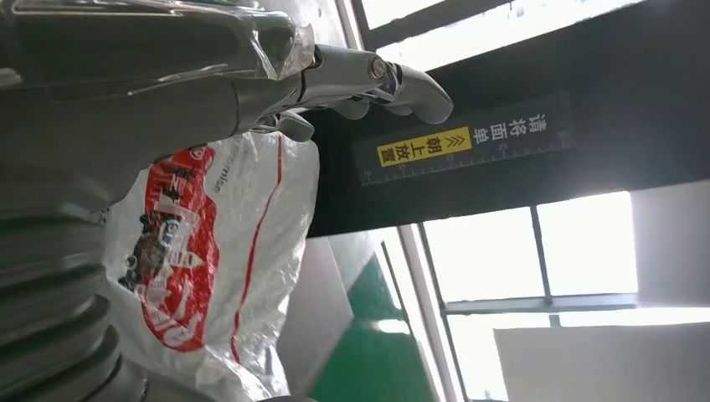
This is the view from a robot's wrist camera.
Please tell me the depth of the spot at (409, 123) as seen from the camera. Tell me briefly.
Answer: From the viewpoint of this photo, the spot at (409, 123) is 36.5 centimetres away.
